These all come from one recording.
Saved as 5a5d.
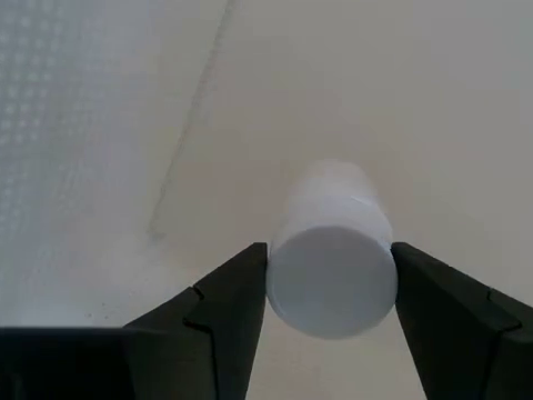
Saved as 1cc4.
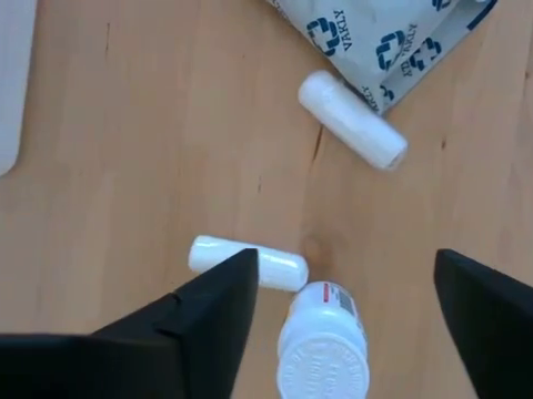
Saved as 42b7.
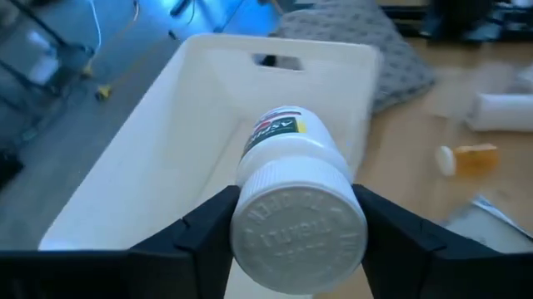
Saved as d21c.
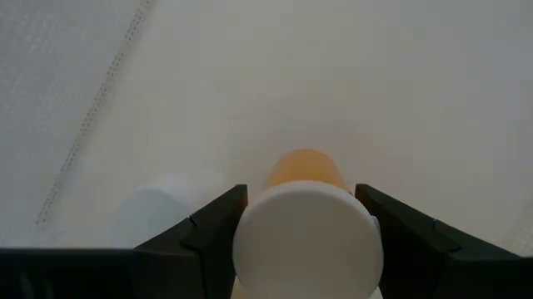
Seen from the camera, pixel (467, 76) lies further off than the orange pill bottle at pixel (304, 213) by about 0.08 m.
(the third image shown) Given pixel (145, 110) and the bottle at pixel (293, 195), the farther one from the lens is pixel (145, 110).
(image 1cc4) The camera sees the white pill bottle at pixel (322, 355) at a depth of 0.15 m.
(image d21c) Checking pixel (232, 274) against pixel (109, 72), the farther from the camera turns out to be pixel (109, 72).
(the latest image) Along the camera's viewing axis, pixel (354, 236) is 0.08 m out.
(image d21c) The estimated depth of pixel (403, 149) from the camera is 0.17 m.
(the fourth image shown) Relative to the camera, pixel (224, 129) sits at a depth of 0.18 m.
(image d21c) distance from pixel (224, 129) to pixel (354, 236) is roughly 0.12 m
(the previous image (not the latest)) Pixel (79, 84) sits 2.44 m from the camera.
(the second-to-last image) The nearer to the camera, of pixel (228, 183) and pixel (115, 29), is pixel (228, 183).
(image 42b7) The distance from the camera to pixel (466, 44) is 0.52 m.
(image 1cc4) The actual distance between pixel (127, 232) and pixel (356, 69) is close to 0.18 m.
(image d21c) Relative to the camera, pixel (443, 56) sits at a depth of 0.16 m.
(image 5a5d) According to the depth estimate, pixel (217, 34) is 0.17 m from the camera.
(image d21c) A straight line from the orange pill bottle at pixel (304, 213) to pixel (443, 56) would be 0.15 m long.
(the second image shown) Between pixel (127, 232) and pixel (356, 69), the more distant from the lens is pixel (127, 232).
